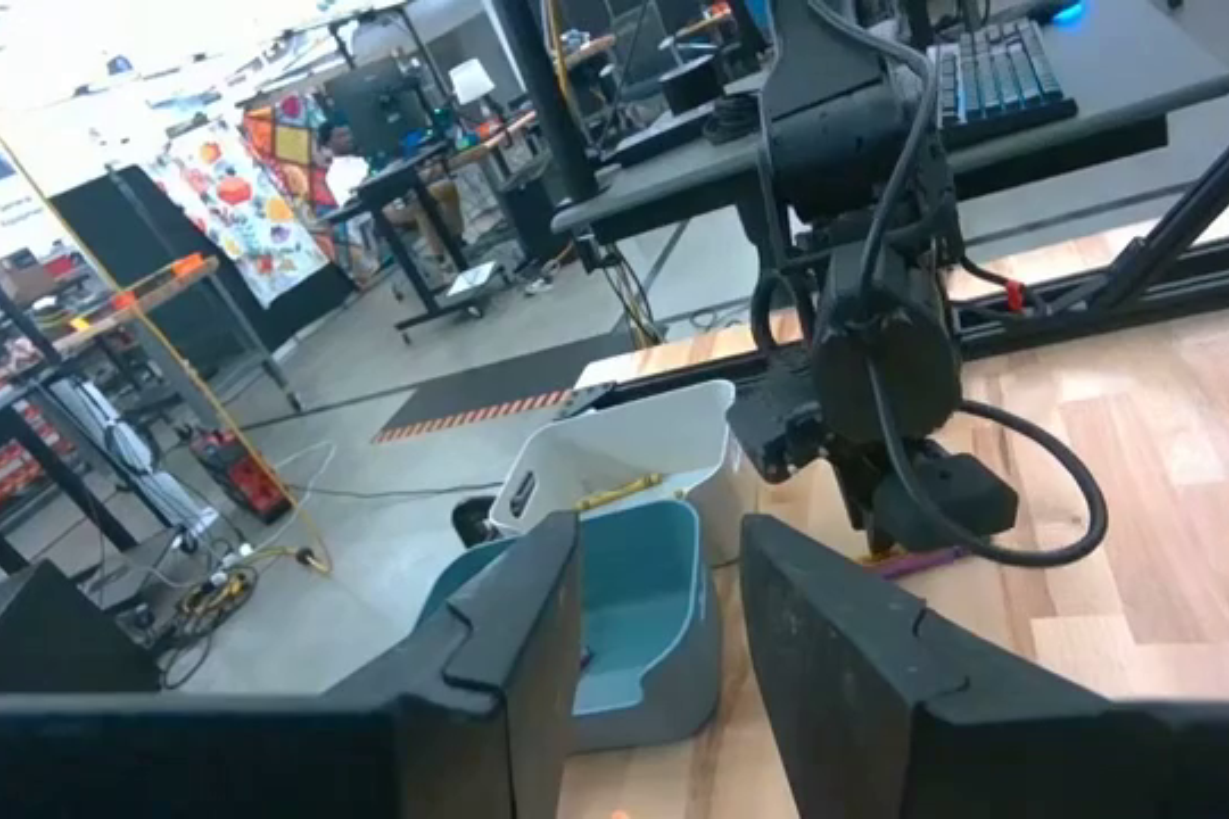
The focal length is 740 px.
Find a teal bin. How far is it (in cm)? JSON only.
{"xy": [647, 692], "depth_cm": 39.1}
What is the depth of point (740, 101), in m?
1.024
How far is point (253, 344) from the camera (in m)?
4.431
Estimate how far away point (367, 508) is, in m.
2.947
